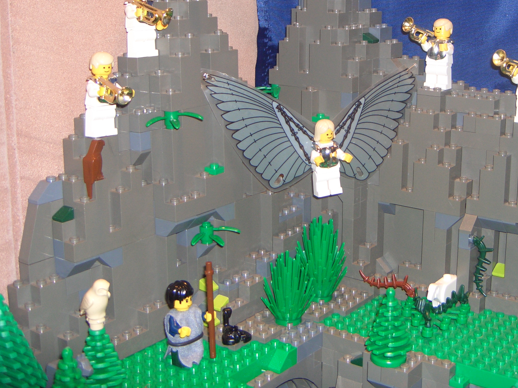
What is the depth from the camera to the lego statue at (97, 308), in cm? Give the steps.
Opposite edges: (101, 279), (91, 329)
Physical span across the view ≈ 2.4 cm
Span in pixels = √((101 - 91)² + (329 - 279)²) = 51 px
Focal length ≈ 820 px
Depth = focal length × physical span / span in pixels = 820 × 2.4 / 51 = 38.6 cm
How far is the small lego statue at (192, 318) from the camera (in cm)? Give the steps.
Opposite edges: (188, 281), (183, 367)
Physical span across the view ≈ 4.4 cm
Span in pixels = √((188 - 183)² + (367 - 281)²) = 86 px
Depth = focal length × physical span / span in pixels = 820 × 4.4 / 86 = 42.0 cm
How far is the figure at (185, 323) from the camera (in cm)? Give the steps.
Opposite edges: (185, 280), (182, 367)
Physical span across the view ≈ 4.4 cm
Span in pixels = √((185 - 182)² + (367 - 280)²) = 87 px
Depth = focal length × physical span / span in pixels = 820 × 4.4 / 87 = 41.5 cm
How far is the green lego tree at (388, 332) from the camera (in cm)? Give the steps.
Opposite edges: (398, 300), (374, 363)
Physical span across the view ≈ 3.5 cm
Span in pixels = √((398 - 374)² + (363 - 300)²) = 67 px
Depth = focal length × physical span / span in pixels = 820 × 3.5 / 67 = 42.8 cm
